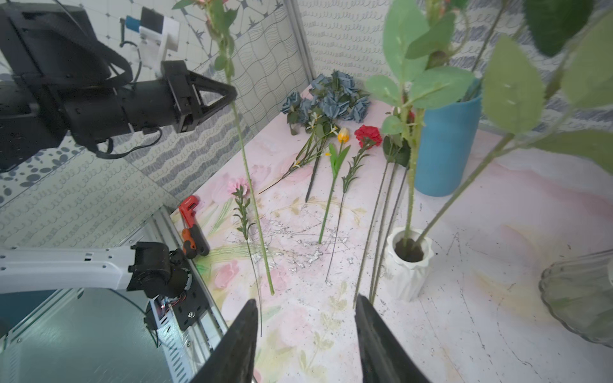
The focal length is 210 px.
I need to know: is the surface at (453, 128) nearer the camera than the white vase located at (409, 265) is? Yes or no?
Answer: No.
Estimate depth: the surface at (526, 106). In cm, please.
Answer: 12.6 cm.
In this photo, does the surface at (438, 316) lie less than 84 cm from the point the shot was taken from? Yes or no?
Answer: Yes.
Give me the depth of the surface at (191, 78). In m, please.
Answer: 0.303 m.
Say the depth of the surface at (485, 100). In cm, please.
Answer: 14.0 cm.
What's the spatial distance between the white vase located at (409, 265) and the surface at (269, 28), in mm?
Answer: 782 mm.
